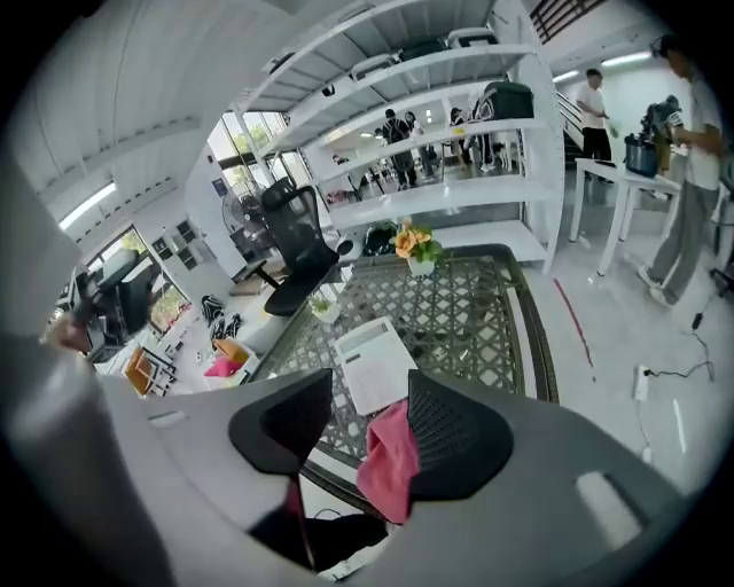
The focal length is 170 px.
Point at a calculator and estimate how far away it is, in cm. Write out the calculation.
Position in the image: (374, 362)
Edge pixels: (343, 380), (408, 349)
Size in the image = √((408 - 343)² + (380 - 349)²) = 72 px
True size ≈ 12.6 cm
Distance = focal length · true size / size in the image = 170 · 12.6 / 72 = 29.8 cm
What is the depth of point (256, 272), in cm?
114.8
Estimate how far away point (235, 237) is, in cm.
343.7
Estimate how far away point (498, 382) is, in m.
0.212
